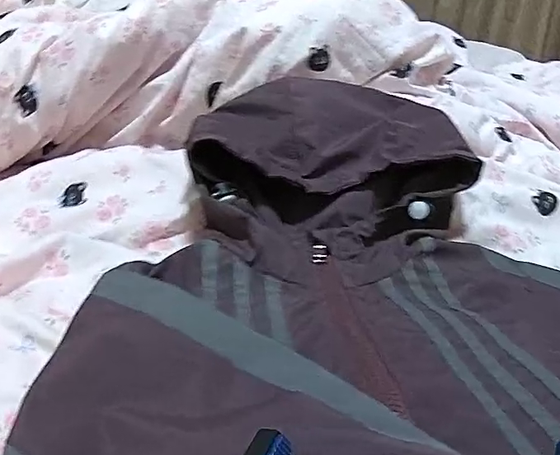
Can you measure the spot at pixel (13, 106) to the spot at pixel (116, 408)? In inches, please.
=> Roughly 15.2 inches.
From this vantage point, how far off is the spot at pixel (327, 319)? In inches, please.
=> 10.7 inches or so.
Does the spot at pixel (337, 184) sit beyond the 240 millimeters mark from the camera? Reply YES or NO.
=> YES
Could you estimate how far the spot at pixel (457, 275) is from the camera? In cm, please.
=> I'd say 32.3 centimeters.
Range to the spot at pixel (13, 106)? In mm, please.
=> Its depth is about 457 millimeters.
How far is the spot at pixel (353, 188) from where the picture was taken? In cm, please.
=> Approximately 38.0 centimeters.
